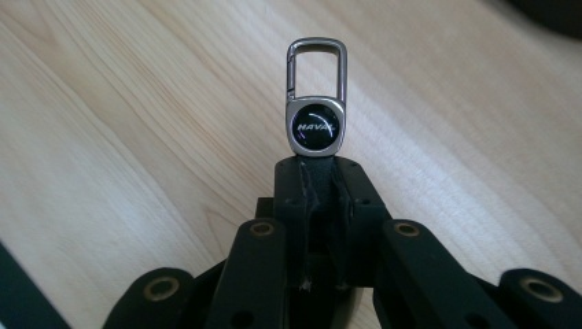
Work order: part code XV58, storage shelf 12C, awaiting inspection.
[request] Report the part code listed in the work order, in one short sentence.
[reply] The part code is XV58.
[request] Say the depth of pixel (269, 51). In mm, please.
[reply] The depth is 174 mm.
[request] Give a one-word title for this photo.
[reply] Keychain
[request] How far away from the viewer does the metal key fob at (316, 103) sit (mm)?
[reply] Depth: 84 mm.
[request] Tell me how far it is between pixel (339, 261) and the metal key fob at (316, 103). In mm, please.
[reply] Around 44 mm.
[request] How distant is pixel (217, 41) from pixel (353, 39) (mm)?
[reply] It comes to 80 mm.
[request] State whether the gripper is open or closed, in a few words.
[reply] Closed, or nearly so
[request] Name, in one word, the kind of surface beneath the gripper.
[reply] Wood
